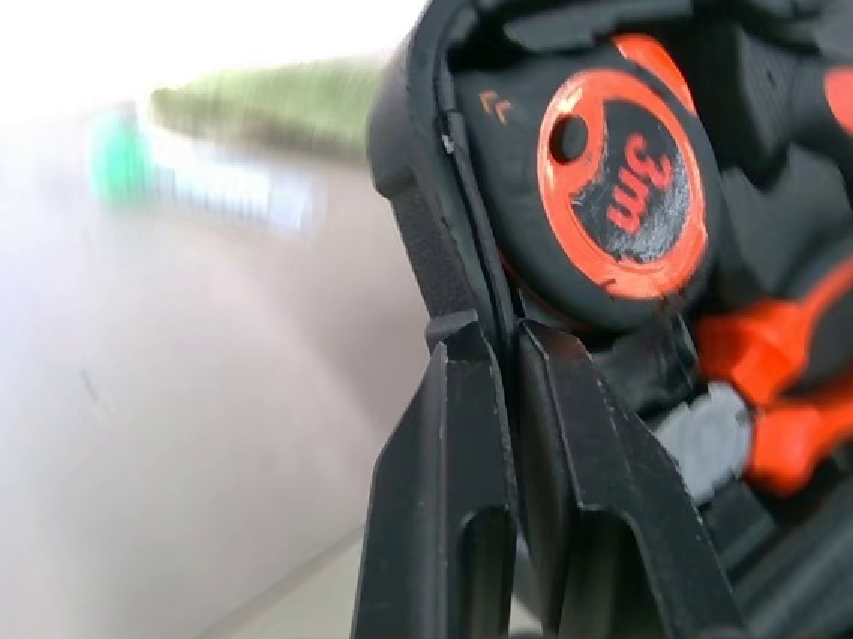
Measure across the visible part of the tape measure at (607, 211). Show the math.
True size ≈ 5.0 cm
Opposite edges: (569, 56), (635, 326)
Size in pixels = sqrt((635 - 569)^2 + (326 - 56)^2) = 278 px
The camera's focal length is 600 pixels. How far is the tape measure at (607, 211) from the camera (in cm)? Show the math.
Distance = focal length * true size / size in pixels = 600 * 5.0 / 278 = 10.8 cm
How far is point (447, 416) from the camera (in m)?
0.070
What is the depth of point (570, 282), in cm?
9.6
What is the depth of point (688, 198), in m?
0.117
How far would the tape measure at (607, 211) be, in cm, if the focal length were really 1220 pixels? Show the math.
Distance = focal length * true size / size in pixels = 1220 * 5.0 / 278 = 21.9 cm
